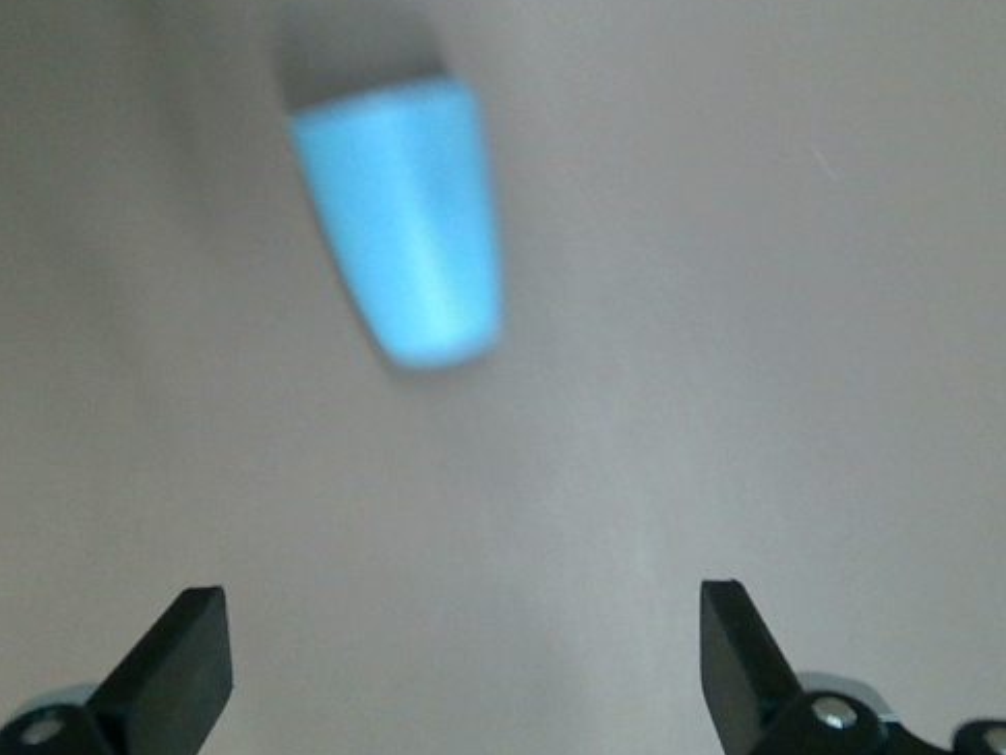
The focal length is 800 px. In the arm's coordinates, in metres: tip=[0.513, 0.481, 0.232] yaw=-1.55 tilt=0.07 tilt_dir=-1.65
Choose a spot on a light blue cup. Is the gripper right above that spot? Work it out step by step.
Light blue cup: at (396, 166)
Spot straight below the gripper: (458, 369)
Error right in the image ≈ -0.022 m
Error up in the image ≈ 0.094 m
Image right, in the arm's axes = (cos(yaw), sin(yaw)) = (cos(-1.55), sin(-1.55)) = (0.021, -1.000)
Image up, in the arm's axes = (-sin(yaw), cos(yaw)) = (1.000, 0.021)
Move = error right · image right + error up · image up = -0.022 · (0.021, -1.000) + 0.094 · (1.000, 0.021) = (0.094, 0.024) m
New position = tip + move = (0.513, 0.481) + (0.094, 0.024) = (0.607, 0.505) m
Length of the move = √(0.094² + 0.024²) = 0.097 m
Lined up (within 0.02 m)? 0.097 ≥ 0.02, so no
